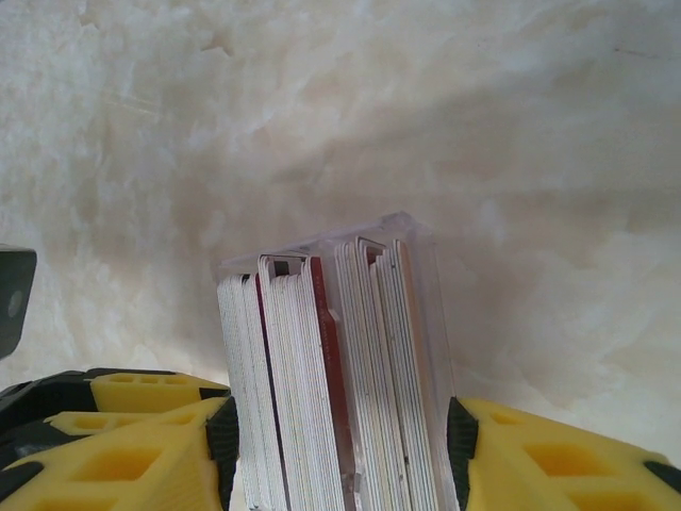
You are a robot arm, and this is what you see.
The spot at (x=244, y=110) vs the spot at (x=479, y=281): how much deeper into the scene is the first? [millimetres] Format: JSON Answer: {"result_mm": 67}
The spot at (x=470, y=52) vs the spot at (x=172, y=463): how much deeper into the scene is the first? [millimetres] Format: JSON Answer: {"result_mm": 93}
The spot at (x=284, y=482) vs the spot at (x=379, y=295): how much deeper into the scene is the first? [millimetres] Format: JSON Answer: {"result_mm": 26}
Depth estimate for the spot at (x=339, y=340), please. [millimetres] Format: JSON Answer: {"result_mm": 117}
